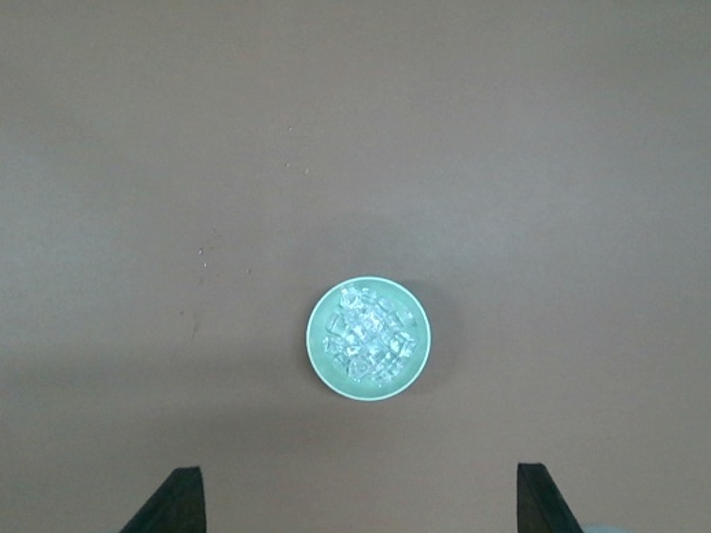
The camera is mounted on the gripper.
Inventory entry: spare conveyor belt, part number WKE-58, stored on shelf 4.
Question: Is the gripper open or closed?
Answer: It is open.

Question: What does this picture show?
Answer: A small round bowl holding clear, shiny pieces sits on a plain brownish-grey surface, with two dark gripper fingers at the bottom edge.

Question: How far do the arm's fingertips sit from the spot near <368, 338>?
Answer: 0.444 meters

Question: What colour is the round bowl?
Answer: The bowl is a pale mint green.

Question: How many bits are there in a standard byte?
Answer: A standard byte has eight bits.

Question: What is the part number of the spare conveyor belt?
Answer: WKE-58

